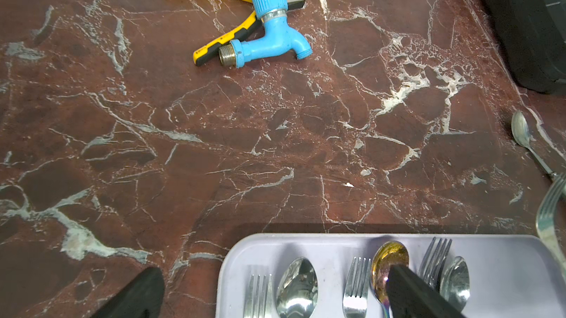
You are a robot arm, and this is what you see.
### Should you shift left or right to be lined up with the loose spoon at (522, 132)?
Right.

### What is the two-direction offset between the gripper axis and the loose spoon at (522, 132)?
Shift 13.6 in right and 2.0 in down.

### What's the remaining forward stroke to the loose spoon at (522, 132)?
9.3 in from the fingertips.

